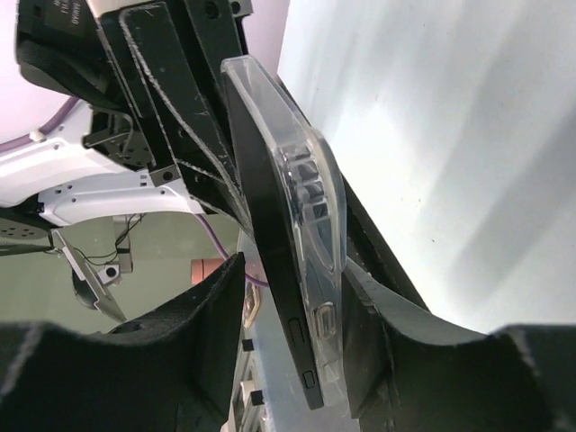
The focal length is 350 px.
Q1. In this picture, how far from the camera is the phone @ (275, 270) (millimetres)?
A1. 121

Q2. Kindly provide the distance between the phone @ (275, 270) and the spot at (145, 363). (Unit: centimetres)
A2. 7.3

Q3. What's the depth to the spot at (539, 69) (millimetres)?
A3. 185

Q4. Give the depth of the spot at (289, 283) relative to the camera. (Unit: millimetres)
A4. 123

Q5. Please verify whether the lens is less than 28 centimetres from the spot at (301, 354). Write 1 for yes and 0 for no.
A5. 1

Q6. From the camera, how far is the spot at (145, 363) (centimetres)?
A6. 5.0

